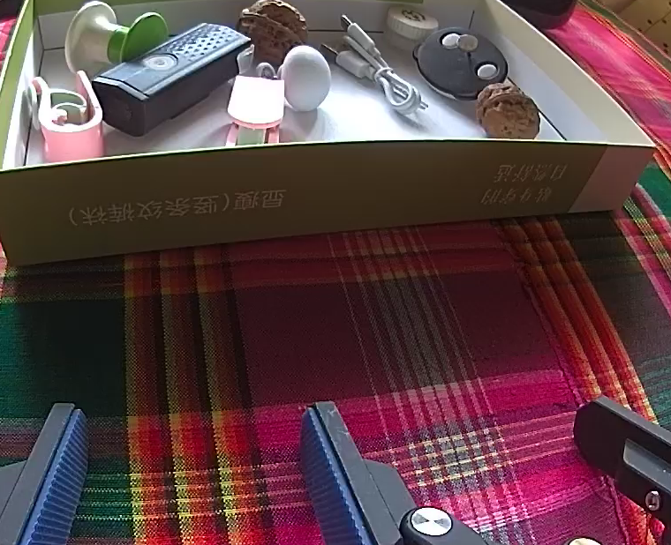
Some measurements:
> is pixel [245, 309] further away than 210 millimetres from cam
no
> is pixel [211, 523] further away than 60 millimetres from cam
yes
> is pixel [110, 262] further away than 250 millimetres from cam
no
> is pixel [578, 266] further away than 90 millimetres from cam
yes
